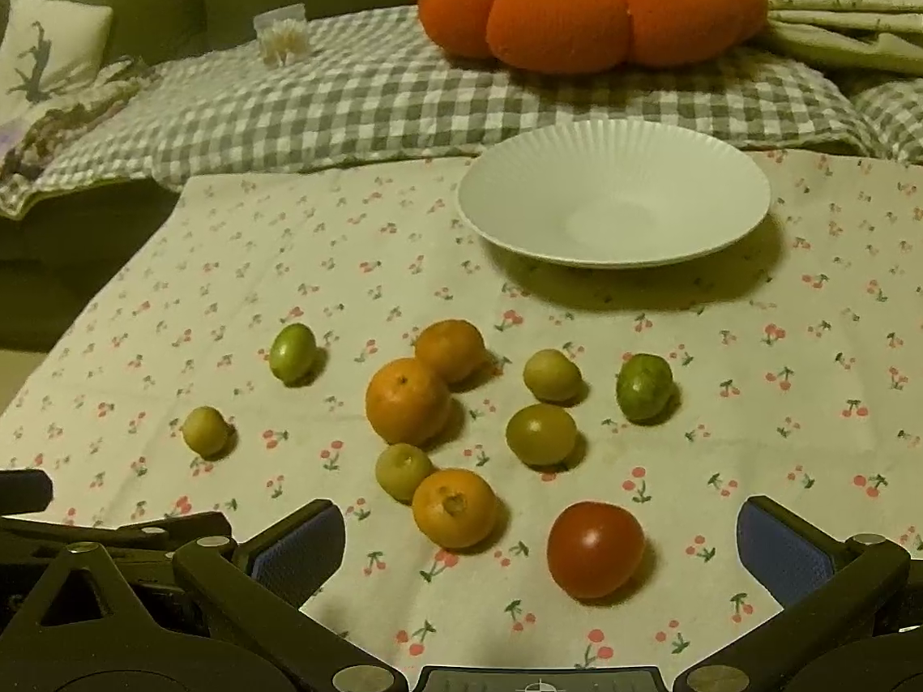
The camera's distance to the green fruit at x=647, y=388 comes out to 28 cm.
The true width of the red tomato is 4 cm.
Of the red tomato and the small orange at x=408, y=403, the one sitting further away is the small orange.
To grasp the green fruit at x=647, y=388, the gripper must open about 3 cm.
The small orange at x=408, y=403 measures 4 cm across.
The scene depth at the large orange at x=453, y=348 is 31 cm.
